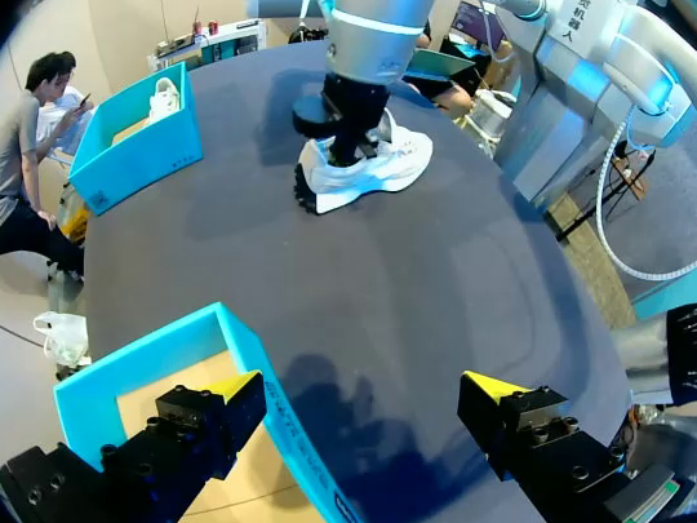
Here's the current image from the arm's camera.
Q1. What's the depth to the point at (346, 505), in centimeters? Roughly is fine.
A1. 24 cm, roughly.

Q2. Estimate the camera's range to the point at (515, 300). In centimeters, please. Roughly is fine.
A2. Its depth is about 42 cm.

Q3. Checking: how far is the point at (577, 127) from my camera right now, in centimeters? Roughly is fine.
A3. Depth: 53 cm.

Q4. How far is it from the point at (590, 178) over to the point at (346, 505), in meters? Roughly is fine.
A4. approx 2.81 m

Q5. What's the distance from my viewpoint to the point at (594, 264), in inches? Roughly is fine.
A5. Roughly 58 in.

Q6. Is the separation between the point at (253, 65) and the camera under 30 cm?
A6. nope

